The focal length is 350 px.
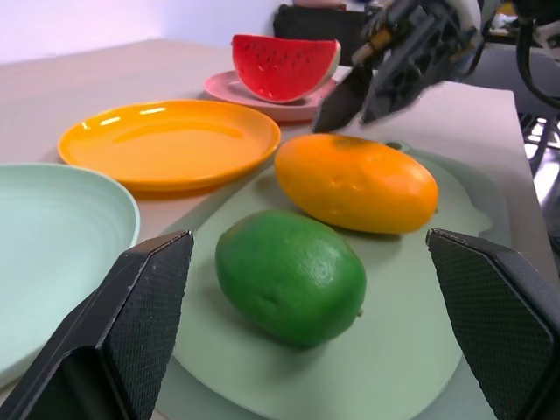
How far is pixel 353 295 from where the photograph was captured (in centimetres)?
14.6

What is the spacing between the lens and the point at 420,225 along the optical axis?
0.695 ft

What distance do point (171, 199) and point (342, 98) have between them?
0.491 ft

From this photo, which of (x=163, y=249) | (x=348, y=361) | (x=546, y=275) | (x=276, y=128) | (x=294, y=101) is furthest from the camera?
(x=294, y=101)

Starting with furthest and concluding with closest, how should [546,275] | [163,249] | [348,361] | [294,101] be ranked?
1. [294,101]
2. [546,275]
3. [348,361]
4. [163,249]

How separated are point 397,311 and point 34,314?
0.599ft

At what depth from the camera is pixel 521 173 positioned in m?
0.318

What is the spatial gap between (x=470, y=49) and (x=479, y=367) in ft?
0.637

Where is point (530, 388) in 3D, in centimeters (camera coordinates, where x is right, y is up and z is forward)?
(4.5, -3.2, 6.1)

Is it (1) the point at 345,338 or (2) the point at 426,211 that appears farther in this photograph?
(2) the point at 426,211

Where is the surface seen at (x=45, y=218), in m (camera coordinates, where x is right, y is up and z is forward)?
(-0.160, -0.005, 0.233)

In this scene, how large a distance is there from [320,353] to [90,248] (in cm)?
14.9

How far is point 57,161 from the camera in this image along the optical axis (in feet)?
1.048

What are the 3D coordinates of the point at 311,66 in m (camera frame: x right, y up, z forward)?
(0.035, 0.165, 0.389)

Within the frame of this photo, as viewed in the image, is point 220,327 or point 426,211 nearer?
point 220,327

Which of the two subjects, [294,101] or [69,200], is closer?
[69,200]

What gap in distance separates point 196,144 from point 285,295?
246 millimetres

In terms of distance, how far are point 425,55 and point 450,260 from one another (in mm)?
145

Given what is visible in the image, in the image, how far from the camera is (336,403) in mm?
135

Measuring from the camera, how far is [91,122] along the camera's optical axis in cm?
34.3

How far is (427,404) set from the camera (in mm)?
137

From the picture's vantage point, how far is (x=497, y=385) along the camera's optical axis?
0.070 m

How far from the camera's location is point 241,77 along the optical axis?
1.427ft
